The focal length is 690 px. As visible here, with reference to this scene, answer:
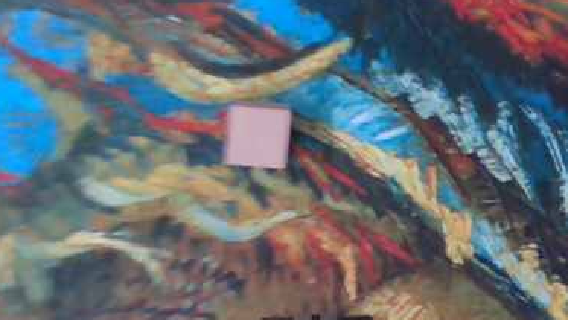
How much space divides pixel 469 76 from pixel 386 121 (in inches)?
1.97

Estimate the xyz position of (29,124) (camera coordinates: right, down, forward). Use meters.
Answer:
(-0.133, -0.019, 0.370)

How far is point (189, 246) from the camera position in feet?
1.245

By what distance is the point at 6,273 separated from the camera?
1.263 feet

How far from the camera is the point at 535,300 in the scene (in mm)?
379

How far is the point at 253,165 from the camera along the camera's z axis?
1.216 feet

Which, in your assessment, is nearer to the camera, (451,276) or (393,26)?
(393,26)

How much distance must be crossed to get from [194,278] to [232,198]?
1.93 inches

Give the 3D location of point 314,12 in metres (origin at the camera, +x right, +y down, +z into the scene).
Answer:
(0.016, -0.077, 0.355)

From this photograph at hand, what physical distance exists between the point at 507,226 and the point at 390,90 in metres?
0.099

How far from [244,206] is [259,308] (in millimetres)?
58

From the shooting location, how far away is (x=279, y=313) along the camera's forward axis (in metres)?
0.384

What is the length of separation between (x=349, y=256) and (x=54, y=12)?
0.201 meters

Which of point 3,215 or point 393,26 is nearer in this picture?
point 393,26

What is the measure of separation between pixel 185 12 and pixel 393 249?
168 millimetres

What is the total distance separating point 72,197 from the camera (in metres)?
0.376

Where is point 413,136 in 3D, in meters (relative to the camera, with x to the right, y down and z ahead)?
(0.069, -0.013, 0.365)

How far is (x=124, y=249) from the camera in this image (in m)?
0.381

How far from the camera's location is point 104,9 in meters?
0.358

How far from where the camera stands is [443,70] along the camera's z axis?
1.175ft
